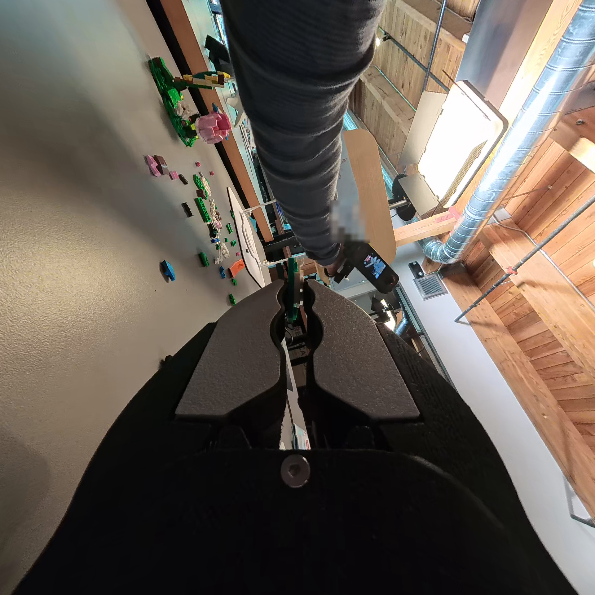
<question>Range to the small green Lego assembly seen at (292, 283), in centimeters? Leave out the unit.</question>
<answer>12.8</answer>
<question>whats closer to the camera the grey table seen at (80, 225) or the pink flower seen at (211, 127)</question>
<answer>grey table</answer>
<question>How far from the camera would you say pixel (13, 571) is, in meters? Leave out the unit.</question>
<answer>0.072</answer>
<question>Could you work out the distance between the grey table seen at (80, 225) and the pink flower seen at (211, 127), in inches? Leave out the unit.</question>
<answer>10.6</answer>
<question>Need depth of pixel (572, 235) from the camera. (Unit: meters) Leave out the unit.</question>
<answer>2.418</answer>
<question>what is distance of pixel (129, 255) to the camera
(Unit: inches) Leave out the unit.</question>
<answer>6.4</answer>
